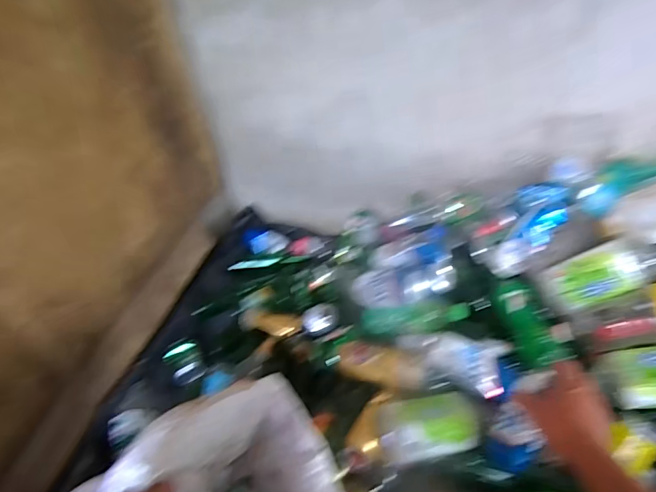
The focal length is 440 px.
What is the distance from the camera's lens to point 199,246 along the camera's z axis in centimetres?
135.8

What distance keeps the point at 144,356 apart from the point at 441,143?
1051 millimetres

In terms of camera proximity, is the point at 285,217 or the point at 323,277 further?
the point at 285,217

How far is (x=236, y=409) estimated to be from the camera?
0.622 m

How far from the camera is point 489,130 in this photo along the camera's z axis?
1280 millimetres

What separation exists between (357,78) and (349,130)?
158mm

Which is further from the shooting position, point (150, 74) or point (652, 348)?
point (150, 74)

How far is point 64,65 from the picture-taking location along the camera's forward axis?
0.902 meters

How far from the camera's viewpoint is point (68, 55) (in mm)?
903

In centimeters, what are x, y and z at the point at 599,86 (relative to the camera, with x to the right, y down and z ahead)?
(68.4, -40.3, 110.4)

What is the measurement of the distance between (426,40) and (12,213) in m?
1.088

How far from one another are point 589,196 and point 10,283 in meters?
1.179

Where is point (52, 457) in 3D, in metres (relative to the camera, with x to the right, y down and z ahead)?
(-0.588, 0.452, 0.938)

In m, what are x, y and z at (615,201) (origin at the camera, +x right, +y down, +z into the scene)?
(0.571, -0.088, 0.871)

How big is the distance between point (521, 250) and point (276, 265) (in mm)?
819

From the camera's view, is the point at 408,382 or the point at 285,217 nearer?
the point at 408,382

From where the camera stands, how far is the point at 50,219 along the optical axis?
36.24 inches

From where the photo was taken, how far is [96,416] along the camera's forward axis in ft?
3.395

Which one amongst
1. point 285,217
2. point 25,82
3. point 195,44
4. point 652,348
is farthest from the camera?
point 285,217

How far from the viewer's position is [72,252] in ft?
3.181

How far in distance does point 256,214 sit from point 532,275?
0.966 meters

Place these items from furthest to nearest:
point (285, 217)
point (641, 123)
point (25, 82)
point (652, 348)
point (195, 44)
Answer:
point (285, 217), point (195, 44), point (641, 123), point (25, 82), point (652, 348)

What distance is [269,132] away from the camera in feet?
4.633
